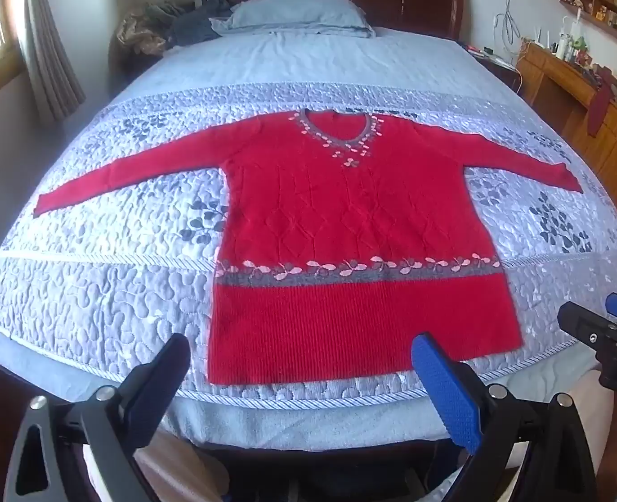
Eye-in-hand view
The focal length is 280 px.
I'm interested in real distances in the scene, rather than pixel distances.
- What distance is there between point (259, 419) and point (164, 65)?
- 130.1 cm
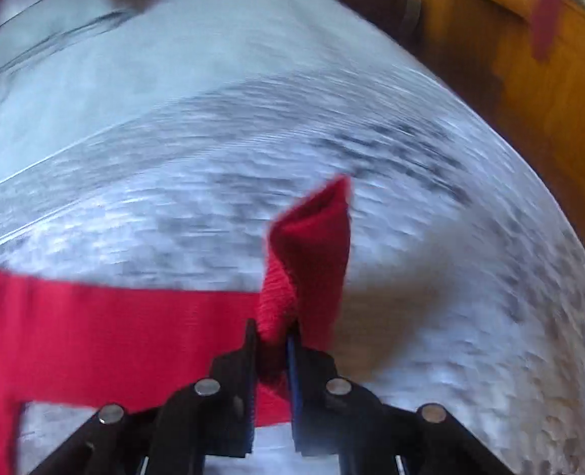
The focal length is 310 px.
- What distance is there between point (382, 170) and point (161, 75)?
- 42.8 cm
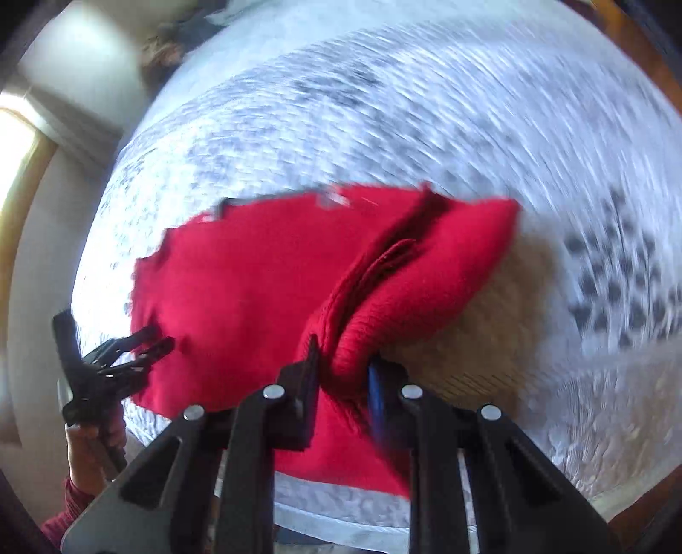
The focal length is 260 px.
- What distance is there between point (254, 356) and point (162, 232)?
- 31.6 cm
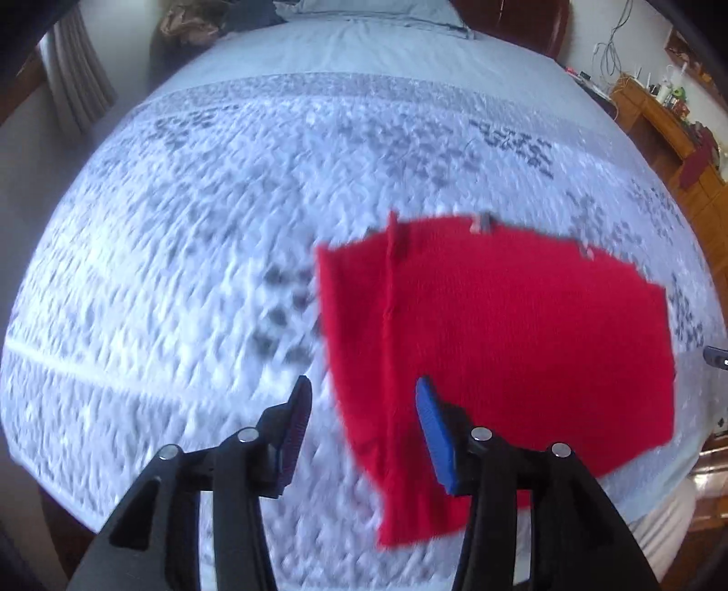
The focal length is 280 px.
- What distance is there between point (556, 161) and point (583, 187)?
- 7.5 cm
